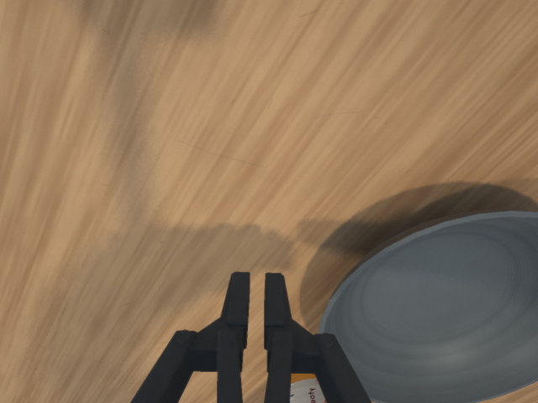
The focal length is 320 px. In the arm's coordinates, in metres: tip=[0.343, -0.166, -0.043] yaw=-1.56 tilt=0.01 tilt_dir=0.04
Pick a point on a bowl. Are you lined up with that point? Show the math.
Bowl: at (443, 310)
Going straight down, the gripper lands at: (259, 227)
Error right in the image ≈ 0.123 m
Error up in the image ≈ -0.058 m
Image right, in the arm's axes = (cos(yaw), sin(yaw)) = (cos(-1.56), sin(-1.56)) = (0.011, -1.000)
Image up, in the arm's axes = (-sin(yaw), cos(yaw)) = (1.000, 0.011)
Move = error right * image right + error up * image up = 0.123 * (0.011, -1.000) + (-0.058) * (1.000, 0.011) = (-0.057, -0.124) m
Target = tip + move = (0.343, -0.166) + (-0.057, -0.124) = (0.286, -0.290) m
Distance to move = sqrt((-0.057)^2 + (-0.124)^2) = 0.136 m
Lined up (within 0.02 m)? 0.136 >= 0.02, so no
